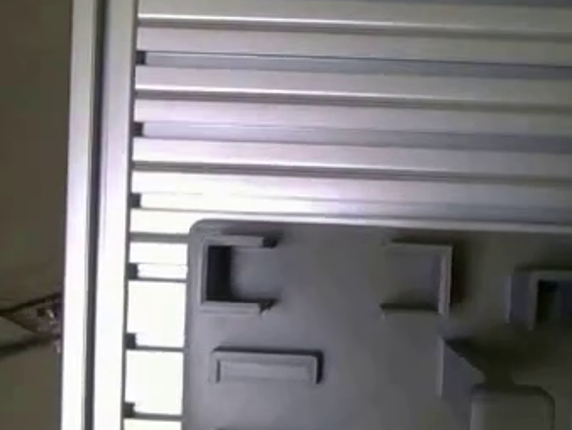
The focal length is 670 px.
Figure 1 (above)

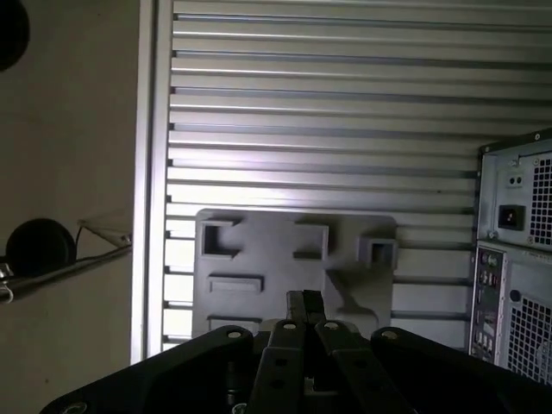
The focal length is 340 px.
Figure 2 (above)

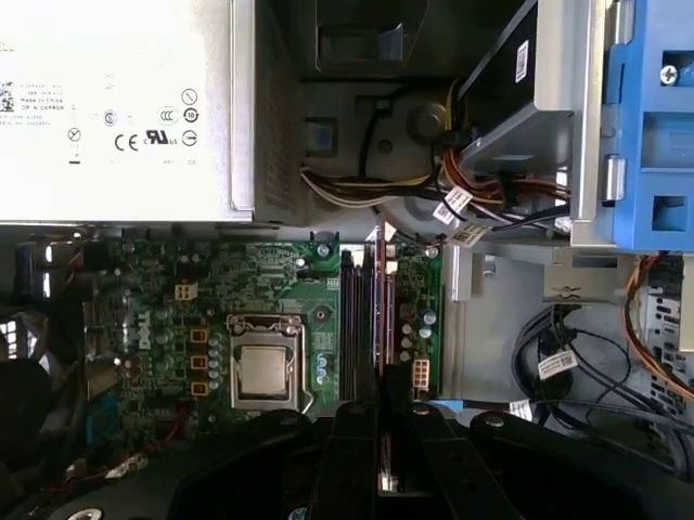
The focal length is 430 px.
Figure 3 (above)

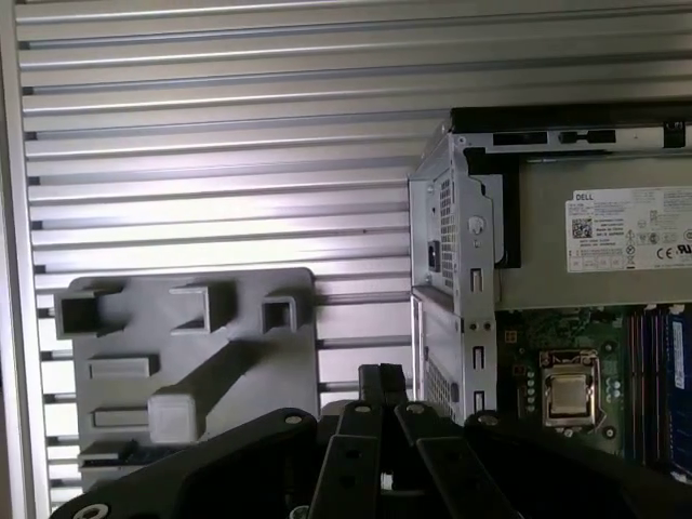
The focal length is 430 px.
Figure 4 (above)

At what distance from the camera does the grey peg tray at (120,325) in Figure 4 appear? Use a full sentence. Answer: The depth at the grey peg tray at (120,325) in Figure 4 is 0.375 meters.
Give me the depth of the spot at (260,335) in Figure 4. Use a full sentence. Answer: The spot at (260,335) in Figure 4 is at a depth of 0.376 meters.
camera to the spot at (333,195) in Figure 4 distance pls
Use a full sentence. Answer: Measured from the camera, the spot at (333,195) in Figure 4 is 0.374 meters away.
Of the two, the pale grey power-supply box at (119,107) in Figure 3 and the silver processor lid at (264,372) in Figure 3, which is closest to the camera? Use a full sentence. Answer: Between the silver processor lid at (264,372) in Figure 3 and the pale grey power-supply box at (119,107) in Figure 3, the nearer to the camera turns out to be the pale grey power-supply box.
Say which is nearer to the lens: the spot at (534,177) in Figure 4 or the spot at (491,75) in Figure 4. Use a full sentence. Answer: Of the spot at (534,177) in Figure 4 and the spot at (491,75) in Figure 4, the shallower in depth is the spot at (534,177) in Figure 4.
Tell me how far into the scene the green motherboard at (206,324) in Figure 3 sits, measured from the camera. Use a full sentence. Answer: The estimated depth of the green motherboard at (206,324) in Figure 3 from the camera is 0.292 meters.
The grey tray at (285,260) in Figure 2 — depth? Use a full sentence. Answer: The grey tray at (285,260) in Figure 2 has a depth from the camera of 0.369 meters.
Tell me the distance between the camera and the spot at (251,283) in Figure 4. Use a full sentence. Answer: The estimated depth of the spot at (251,283) in Figure 4 from the camera is 0.374 meters.
